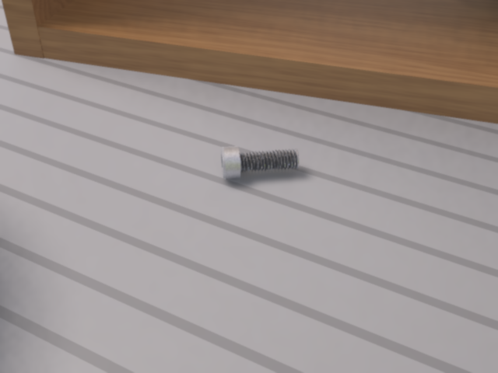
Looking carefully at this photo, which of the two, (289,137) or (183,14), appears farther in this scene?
(183,14)

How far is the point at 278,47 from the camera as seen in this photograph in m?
0.288

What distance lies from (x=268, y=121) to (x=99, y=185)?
80mm

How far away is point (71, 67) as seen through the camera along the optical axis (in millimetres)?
309

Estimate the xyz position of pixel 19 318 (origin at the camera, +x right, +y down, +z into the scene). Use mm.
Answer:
(-67, 39, 179)

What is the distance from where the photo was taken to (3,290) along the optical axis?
0.617 ft

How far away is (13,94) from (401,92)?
0.178 meters

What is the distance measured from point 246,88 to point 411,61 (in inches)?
3.03

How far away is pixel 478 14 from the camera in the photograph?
0.323m

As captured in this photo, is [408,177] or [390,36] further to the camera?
[390,36]

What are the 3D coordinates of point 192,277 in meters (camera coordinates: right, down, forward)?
(-0.018, 0.029, 0.193)

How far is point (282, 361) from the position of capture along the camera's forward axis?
0.551 ft

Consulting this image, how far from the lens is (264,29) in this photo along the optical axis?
305 mm

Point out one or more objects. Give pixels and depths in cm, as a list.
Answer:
- bolt [255,161]: 23.0 cm

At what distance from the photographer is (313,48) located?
0.288 meters

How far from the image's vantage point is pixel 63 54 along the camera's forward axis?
312mm

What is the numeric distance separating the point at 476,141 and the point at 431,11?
0.102 m

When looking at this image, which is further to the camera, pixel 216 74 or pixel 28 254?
pixel 216 74
